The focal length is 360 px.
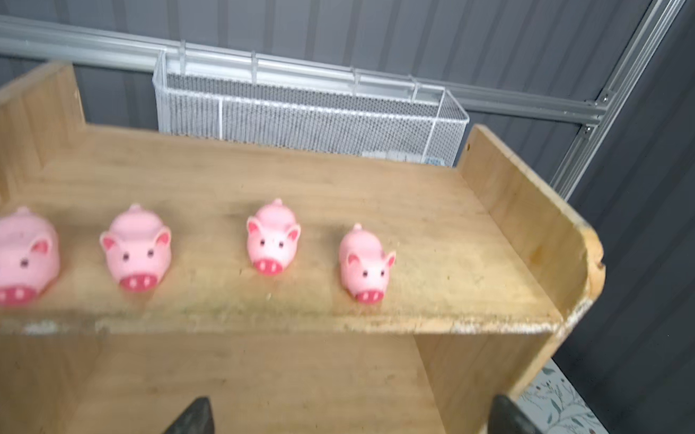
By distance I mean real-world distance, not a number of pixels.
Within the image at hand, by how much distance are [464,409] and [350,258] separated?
9.58 inches

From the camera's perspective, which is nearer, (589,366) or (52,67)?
(52,67)

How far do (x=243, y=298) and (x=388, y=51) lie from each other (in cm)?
43.5

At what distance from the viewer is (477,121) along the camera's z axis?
64.4cm

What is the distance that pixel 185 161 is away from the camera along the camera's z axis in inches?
12.08

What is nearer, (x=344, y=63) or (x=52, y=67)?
(x=52, y=67)

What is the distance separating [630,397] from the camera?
0.678m

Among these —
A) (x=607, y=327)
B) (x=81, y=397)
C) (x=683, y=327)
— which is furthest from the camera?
(x=607, y=327)

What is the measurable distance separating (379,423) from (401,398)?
0.040 meters

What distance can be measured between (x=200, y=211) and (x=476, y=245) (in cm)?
22.1

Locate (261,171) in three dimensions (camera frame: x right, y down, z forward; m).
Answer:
(-0.076, -0.037, 0.317)

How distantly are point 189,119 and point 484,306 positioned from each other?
33.3 centimetres

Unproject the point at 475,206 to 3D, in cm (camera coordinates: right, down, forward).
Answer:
(12.5, -1.0, 34.6)

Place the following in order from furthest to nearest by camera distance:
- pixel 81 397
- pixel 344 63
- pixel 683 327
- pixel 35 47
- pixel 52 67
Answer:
pixel 683 327, pixel 344 63, pixel 35 47, pixel 81 397, pixel 52 67

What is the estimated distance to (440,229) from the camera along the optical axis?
1.001ft

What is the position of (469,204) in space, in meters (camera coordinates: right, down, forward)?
(0.119, -0.011, 0.347)

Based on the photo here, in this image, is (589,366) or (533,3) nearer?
(533,3)

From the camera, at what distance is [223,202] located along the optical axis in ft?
0.902

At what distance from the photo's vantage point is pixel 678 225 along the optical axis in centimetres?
59.7

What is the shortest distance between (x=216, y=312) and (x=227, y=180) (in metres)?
0.127

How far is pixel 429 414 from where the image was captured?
0.405m

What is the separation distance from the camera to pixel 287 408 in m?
0.381

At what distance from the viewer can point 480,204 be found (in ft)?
1.150
